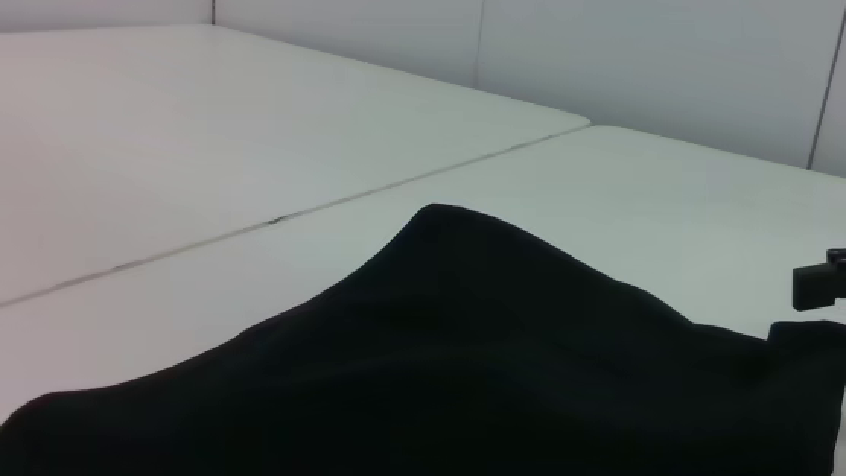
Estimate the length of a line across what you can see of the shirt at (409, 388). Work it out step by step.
Actual size ≈ 30.3 cm
Edges: (96, 388), (845, 388)
Size in the image = 845 - 96 = 749 px
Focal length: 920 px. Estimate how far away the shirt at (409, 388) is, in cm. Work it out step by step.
Depth = focal length · actual size / size in the image = 920 · 30.3 / 749 = 37.2 cm
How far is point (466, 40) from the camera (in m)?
1.020
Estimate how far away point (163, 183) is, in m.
0.603
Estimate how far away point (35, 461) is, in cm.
30.7
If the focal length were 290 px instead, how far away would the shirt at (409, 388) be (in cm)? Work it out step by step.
Depth = focal length · actual size / size in the image = 290 · 30.3 / 749 = 11.7 cm
